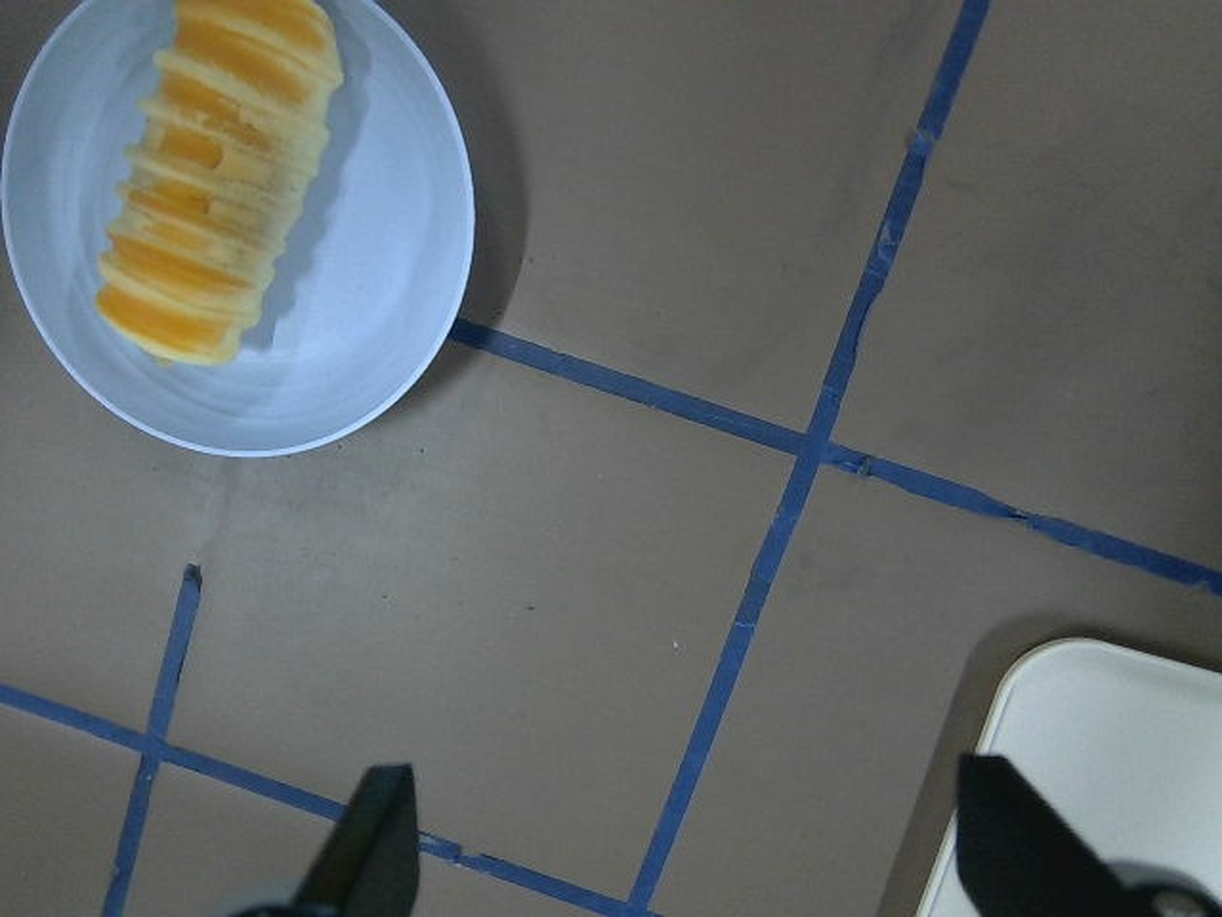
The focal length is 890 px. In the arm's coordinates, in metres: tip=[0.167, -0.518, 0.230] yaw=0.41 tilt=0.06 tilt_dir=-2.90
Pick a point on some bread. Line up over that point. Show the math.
Bread: at (210, 180)
Where the gripper would land: (676, 537)
Offset right in the picture ≈ -0.172 m
Offset up in the picture ≈ 0.149 m
Picture right, in the arm's axes = (cos(yaw), sin(yaw)) = (cos(0.41), sin(0.41)) = (0.917, 0.399)
Picture up, in the arm's axes = (-sin(yaw), cos(yaw)) = (-0.399, 0.917)
Move = offset right * picture right + offset up * picture up = -0.172 * (0.917, 0.399) + 0.149 * (-0.399, 0.917) = (-0.217, 0.068) m
New position = tip + move = (0.167, -0.518) + (-0.217, 0.068) = (-0.050, -0.450) m
Length of the move = sqrt((-0.217)^2 + 0.068^2) = 0.227 m
Lined up before moving (within 0.02 m)? 0.227 >= 0.02, so no
